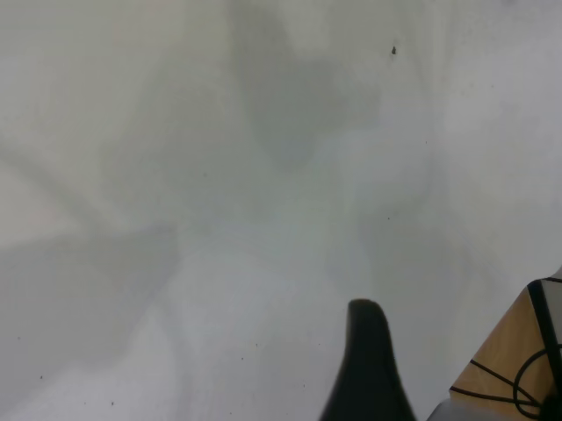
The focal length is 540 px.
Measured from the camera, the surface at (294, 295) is 29 cm away.
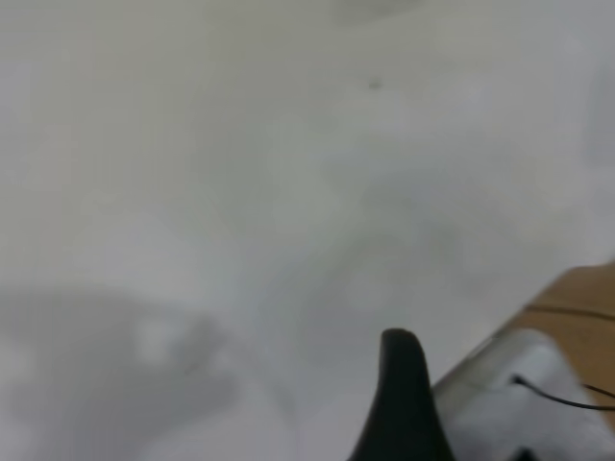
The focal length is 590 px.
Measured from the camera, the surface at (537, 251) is 55 cm away.
